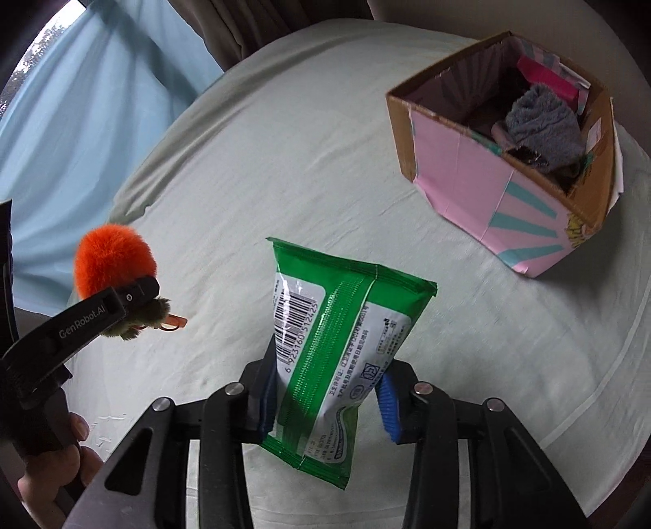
which nearer the spot at (x=413, y=237) or the spot at (x=266, y=251): spot at (x=413, y=237)
viewer distance to the spot at (x=428, y=87) (centimetres): 16.9
distance from the spot at (x=278, y=461) to the spot at (x=224, y=104) (centimetres): 59.5
farthest of the spot at (x=224, y=104) and the spot at (x=278, y=461): spot at (x=224, y=104)
Distance (the spot at (x=266, y=251), the spot at (x=413, y=237)) (centimetres): 15.4
